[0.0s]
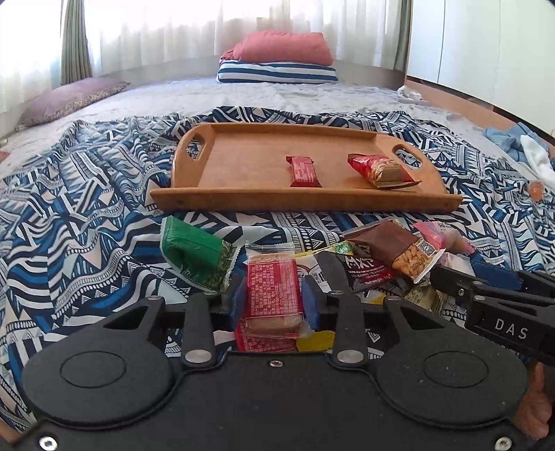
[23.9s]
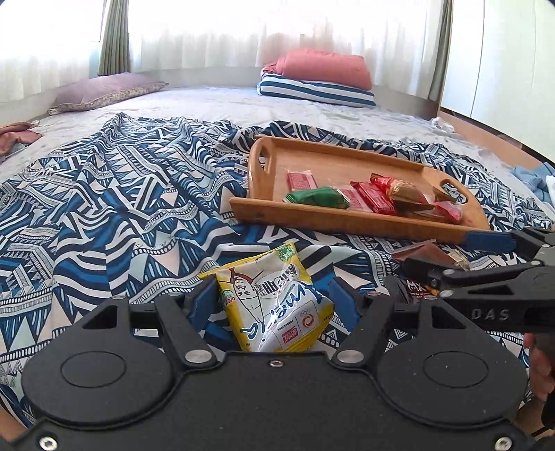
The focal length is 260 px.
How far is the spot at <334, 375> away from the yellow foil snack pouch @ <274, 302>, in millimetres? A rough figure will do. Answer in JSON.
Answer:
{"answer_mm": 89}
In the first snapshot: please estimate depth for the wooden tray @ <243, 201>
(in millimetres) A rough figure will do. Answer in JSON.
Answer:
{"answer_mm": 255}
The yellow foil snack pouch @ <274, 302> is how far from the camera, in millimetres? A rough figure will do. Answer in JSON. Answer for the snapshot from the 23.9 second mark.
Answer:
{"answer_mm": 140}
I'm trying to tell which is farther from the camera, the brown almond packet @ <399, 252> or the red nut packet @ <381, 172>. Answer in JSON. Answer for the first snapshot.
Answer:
{"answer": "red nut packet"}
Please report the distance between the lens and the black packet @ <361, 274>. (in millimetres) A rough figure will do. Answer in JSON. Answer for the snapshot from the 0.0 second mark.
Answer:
{"answer_mm": 163}
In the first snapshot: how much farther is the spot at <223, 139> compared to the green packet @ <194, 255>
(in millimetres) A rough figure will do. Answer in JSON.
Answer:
{"answer_mm": 244}
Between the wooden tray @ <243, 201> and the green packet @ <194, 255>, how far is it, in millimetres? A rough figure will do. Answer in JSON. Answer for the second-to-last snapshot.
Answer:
{"answer_mm": 96}
